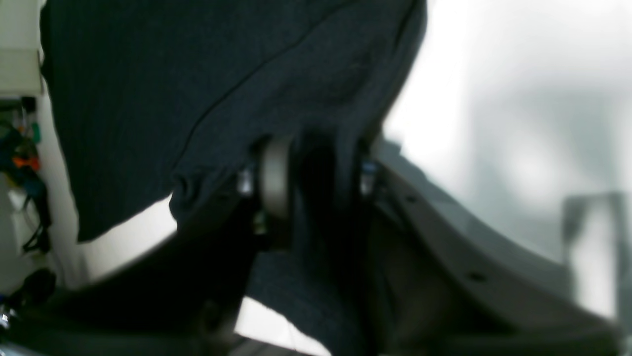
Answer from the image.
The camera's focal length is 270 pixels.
Looking through the camera, the spot at (531, 45) is about 6.9cm away.
The camera depth at the spot at (453, 78) is 8.2cm.
In camera coordinates, the spot at (567, 103) has a depth of 6.7cm.
